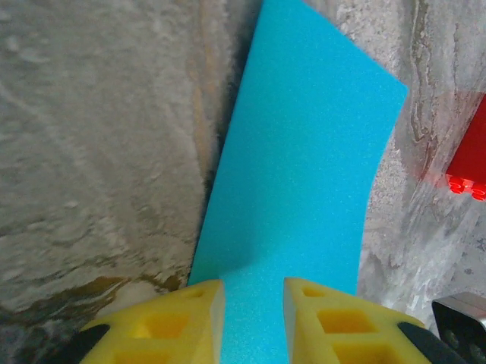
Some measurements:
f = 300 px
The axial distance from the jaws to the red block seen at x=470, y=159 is 152mm.
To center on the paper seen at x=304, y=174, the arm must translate right.
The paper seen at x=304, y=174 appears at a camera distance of 102mm.
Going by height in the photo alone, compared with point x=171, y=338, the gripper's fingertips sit higher.
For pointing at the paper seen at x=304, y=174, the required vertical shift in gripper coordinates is up.
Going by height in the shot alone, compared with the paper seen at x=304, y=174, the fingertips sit lower.
